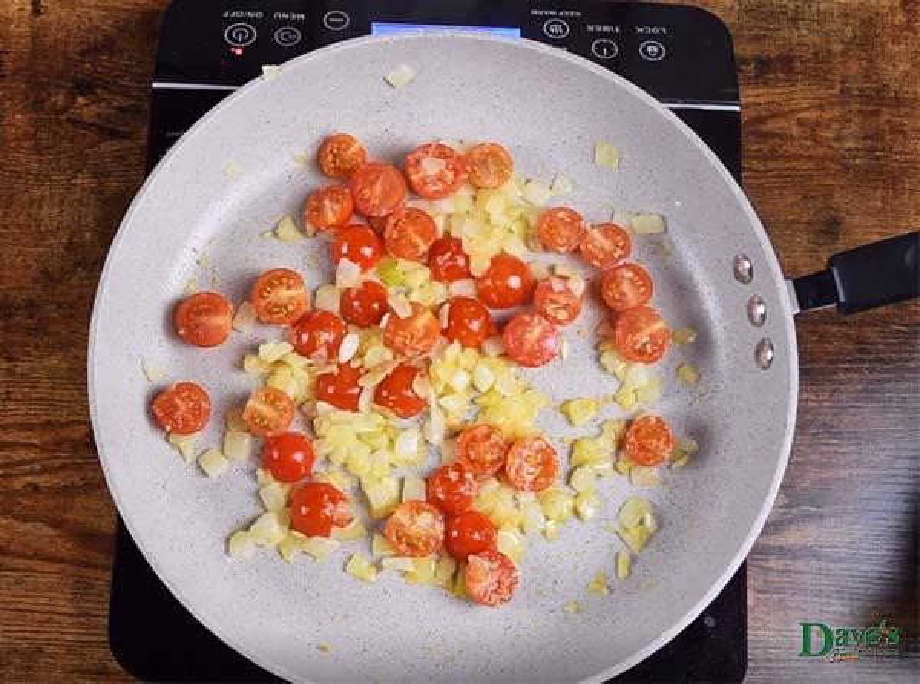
Would you say the halved cherry tomato at (279, 296) is wider than 10 mm? Write 1 for yes and 0 for no.
=> 1
Longest side of the digital display — how long in mm?
=> Probably 70 mm.
Can the hand, opened 10 mm, get around the red tomato half at (436, 171)? Write 1 for yes and 0 for no.
=> 0
dist the halved cherry tomato at (279, 296) to the red tomato half at (436, 171) in mm?
=> About 92 mm apart.
